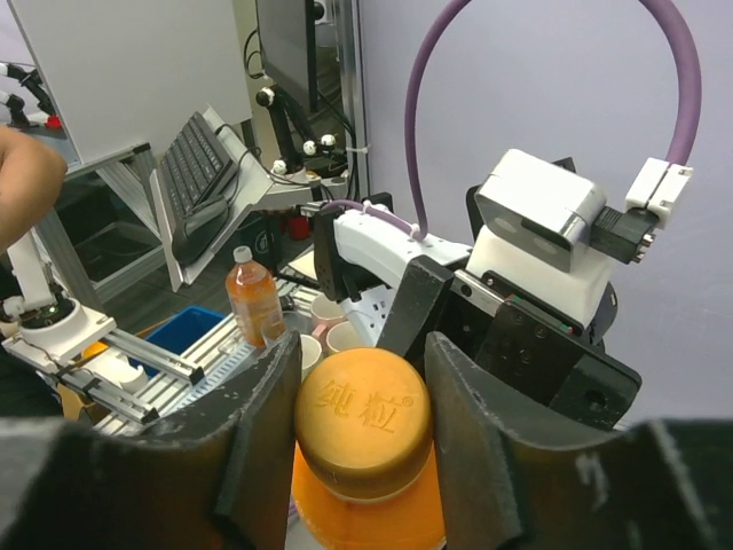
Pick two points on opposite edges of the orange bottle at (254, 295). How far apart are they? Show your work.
True span ≈ 8.7 cm
Opposite edges: (231, 302), (276, 289)
Apparent span = √((276 − 231)² + (302 − 289)²) = 47 px
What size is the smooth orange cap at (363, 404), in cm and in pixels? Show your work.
True span ≈ 3.9 cm
Opposite edges: (363, 348), (363, 500)
Apparent span = 500 − 348 = 152 px
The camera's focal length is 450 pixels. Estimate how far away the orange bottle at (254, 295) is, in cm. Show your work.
Distance = focal length × true span / apparent span = 450 × 8.7 / 47 = 83.3 cm
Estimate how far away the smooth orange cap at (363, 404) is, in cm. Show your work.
Distance = focal length × true span / apparent span = 450 × 3.9 / 152 = 11.5 cm
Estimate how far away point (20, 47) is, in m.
1.667
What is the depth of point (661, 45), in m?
0.490
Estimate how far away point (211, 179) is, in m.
0.634
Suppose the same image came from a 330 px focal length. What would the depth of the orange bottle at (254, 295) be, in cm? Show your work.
Distance = focal length × true span / apparent span = 330 × 8.7 / 47 = 61.1 cm
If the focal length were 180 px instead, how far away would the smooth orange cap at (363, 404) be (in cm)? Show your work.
Distance = focal length × true span / apparent span = 180 × 3.9 / 152 = 4.6 cm
